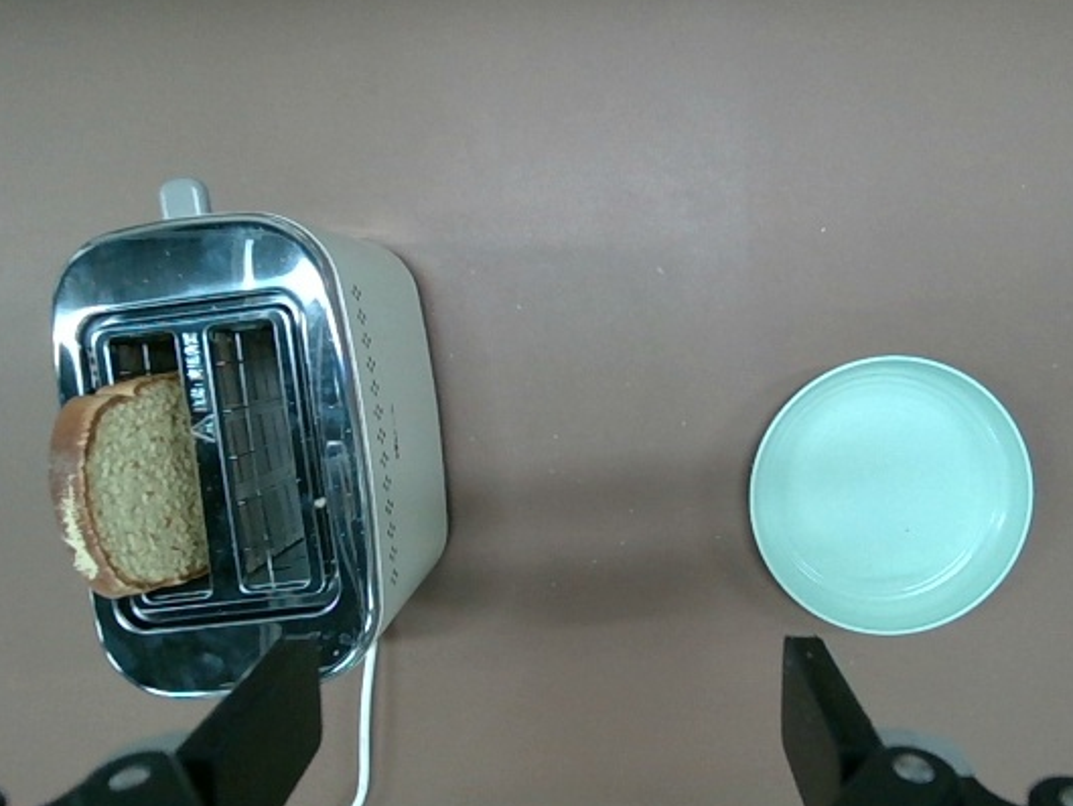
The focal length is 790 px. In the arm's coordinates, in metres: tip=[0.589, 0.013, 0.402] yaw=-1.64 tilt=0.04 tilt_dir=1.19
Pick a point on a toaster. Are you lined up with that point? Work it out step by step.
Toaster: at (384, 409)
Going straight down, the gripper lands at: (612, 398)
Error right in the picture ≈ -0.124 m
Error up in the picture ≈ 0.013 m
Picture right, in the arm's axes = (cos(yaw), sin(yaw)) = (cos(-1.64), sin(-1.64)) = (-0.069, -0.998)
Picture up, in the arm's axes = (-sin(yaw), cos(yaw)) = (0.998, -0.069)
Move = error right * picture right + error up * picture up = -0.124 * (-0.069, -0.998) + 0.013 * (0.998, -0.069) = (0.022, 0.123) m
Target = tip + move = (0.589, 0.013) + (0.022, 0.123) = (0.611, 0.136) m
Length of the move = sqrt(0.022^2 + 0.123^2) = 0.125 m
Lined up (within 0.02 m)? 0.125 >= 0.02, so no
